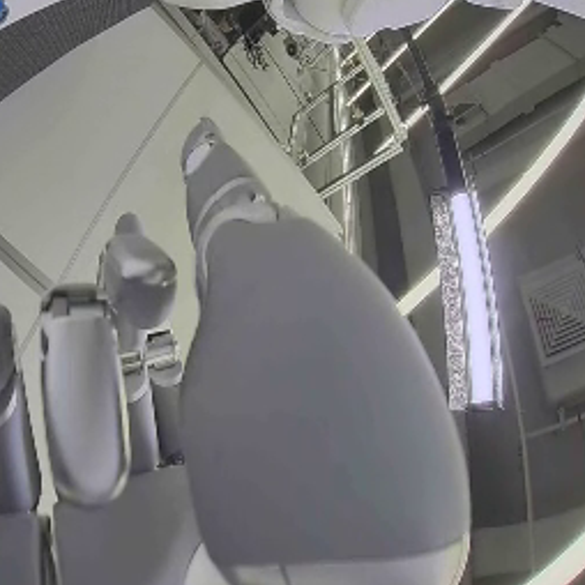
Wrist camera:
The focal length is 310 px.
Does point x=171, y=93 lie farther from the camera than point x=14, y=63? True or false?
=> true
How far apart, point to point, are point x=14, y=63 and point x=176, y=81 (cm)? Number only.
=> 107.0
Tell me the distance from the viewpoint to point x=431, y=279. In cm, please. Number only.
=> 169.8
How much distance separates the camera from point x=454, y=335 (cm)? Number only.
=> 61.5
How far from the camera would you say point x=443, y=277 is (cm)? Number only.
=> 63.7
Estimate the distance from the camera to point x=293, y=178. In cm, please. Number only.
=> 143.3
What's the camera depth reading for point x=176, y=81 (cm)? Number only.
=> 116.4
